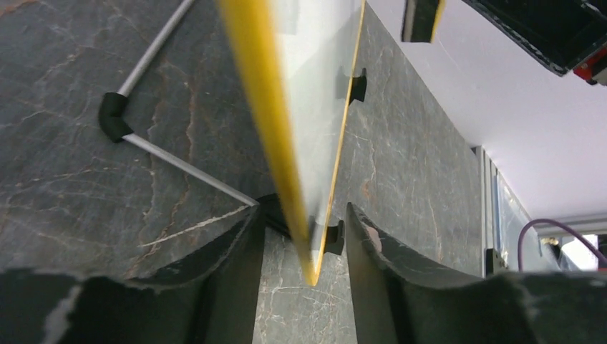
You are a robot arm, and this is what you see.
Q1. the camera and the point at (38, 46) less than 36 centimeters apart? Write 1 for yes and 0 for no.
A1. 1

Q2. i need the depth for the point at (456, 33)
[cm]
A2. 45.0 centimeters, roughly.

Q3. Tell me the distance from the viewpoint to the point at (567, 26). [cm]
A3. Close to 13.3 centimeters.

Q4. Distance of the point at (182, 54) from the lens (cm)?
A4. Approximately 19.9 centimeters.

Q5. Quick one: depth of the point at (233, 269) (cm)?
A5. About 8.6 centimeters.

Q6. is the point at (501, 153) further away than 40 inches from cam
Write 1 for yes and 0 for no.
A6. 0

